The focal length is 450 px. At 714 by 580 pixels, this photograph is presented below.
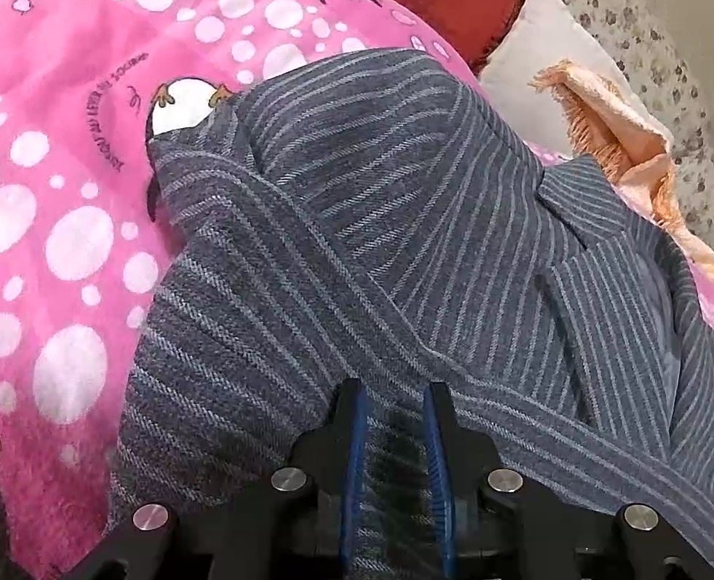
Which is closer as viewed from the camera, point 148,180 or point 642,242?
point 148,180

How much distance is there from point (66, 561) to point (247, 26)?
0.20 m

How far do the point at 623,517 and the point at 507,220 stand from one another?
0.13 m

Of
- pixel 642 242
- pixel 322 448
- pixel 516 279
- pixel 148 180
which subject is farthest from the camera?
pixel 642 242

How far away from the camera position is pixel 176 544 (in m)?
0.06

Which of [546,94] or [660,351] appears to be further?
[546,94]

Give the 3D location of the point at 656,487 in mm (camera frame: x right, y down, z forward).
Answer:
(121, 81, 140)

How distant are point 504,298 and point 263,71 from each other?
12.8 centimetres

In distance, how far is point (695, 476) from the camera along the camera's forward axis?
0.551 feet

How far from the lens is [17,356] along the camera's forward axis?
8.2cm

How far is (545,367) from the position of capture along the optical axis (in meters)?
0.15

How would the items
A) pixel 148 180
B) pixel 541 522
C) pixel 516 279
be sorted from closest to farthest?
pixel 541 522 < pixel 148 180 < pixel 516 279

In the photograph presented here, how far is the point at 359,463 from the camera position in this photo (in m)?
0.09

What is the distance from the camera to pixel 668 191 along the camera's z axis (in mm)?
579

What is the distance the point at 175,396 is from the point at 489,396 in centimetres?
9.3

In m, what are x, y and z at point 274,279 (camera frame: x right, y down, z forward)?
(-0.021, -0.003, 0.112)

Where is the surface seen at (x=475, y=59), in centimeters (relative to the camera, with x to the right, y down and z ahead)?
(18.2, -36.5, 62.4)

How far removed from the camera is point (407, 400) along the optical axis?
0.12 meters

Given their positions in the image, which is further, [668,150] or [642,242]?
[668,150]

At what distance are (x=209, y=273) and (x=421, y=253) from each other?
7.1 cm

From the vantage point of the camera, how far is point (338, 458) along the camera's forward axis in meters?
0.08

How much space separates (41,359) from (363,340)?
0.278ft

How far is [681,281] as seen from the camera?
0.775ft
